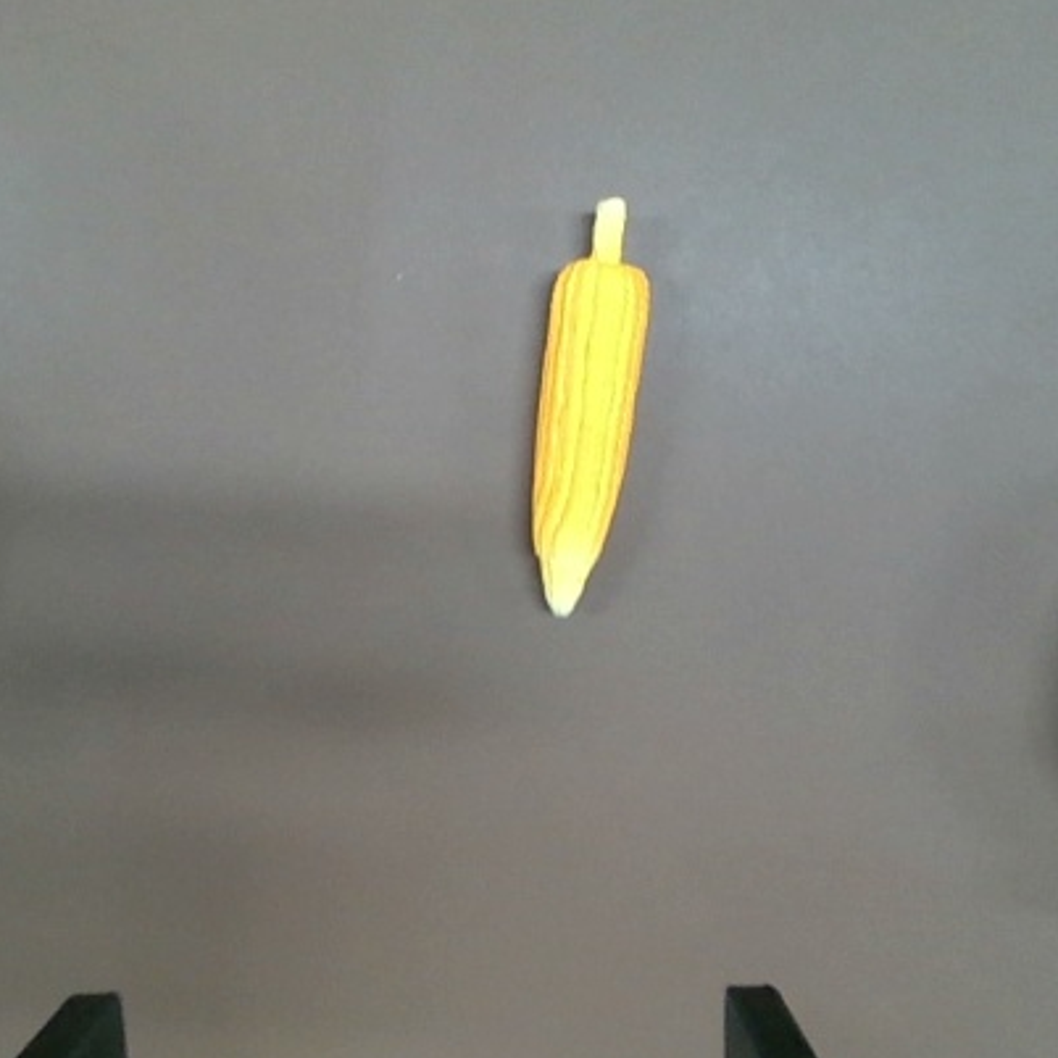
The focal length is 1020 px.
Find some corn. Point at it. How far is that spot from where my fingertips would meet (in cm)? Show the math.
Where the fingertips would meet: at (429, 1001), depth ≈ 16.4 cm
Corn: at (598, 317), depth ≈ 49.5 cm
Ahead = object depth − fingertip depth = 49.5 − 16.4 = 33.1 cm
Right of the fingertips ≈ 6.1 cm
Down from the fingertips ≈ -21.2 cm
Distance = √(ahead² + right² + down²) = √(33.1² + 6.1² + (-21.2)²) = 39.8 cm
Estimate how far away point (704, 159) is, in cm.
51.2
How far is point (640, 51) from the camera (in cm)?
50.2
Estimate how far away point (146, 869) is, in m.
0.618
